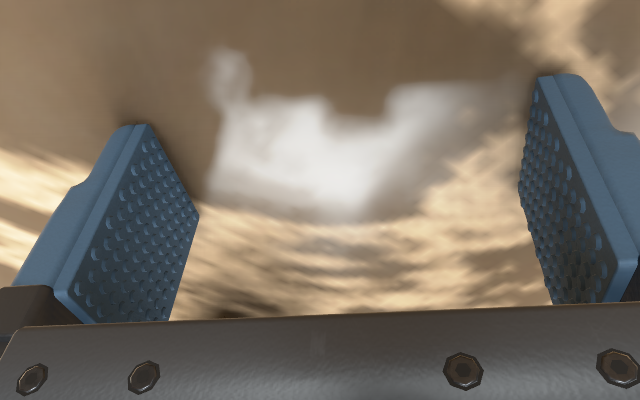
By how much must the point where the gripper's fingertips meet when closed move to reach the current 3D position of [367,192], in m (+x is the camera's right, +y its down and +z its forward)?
(0.008, 0.009, 0.010)

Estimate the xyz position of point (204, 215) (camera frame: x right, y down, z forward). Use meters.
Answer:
(-0.037, 0.005, 0.153)

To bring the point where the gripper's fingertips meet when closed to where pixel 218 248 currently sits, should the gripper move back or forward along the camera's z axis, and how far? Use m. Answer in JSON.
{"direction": "forward", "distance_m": 0.035}

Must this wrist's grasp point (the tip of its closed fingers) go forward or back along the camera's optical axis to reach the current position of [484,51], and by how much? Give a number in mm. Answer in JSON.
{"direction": "back", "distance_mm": 25}

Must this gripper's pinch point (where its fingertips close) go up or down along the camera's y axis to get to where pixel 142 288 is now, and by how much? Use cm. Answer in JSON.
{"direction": "down", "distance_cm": 3.3}

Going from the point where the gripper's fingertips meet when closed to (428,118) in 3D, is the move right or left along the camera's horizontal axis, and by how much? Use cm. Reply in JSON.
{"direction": "right", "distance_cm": 2.2}

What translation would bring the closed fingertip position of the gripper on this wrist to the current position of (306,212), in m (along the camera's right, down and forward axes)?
(-0.010, 0.015, 0.018)

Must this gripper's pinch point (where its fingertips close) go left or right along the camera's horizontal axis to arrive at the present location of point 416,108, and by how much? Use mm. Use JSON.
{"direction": "right", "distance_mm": 18}

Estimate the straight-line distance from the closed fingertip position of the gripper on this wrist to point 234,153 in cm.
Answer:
2.9

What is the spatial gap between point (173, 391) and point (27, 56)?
0.09 m

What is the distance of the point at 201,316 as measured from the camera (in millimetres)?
201

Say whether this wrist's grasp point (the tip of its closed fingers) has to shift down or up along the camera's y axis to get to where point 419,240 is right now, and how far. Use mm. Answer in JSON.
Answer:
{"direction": "down", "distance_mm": 25}

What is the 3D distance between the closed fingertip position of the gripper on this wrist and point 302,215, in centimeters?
2.8

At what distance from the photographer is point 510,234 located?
151mm

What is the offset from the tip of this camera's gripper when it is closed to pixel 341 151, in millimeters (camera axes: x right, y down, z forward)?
(0, -2, -1)

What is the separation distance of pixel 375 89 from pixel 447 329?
67 millimetres

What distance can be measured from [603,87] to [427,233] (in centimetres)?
6.4

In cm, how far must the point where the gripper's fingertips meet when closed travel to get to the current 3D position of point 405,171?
1.9

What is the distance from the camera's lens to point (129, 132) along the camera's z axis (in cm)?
12.2

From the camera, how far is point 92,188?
0.11 m
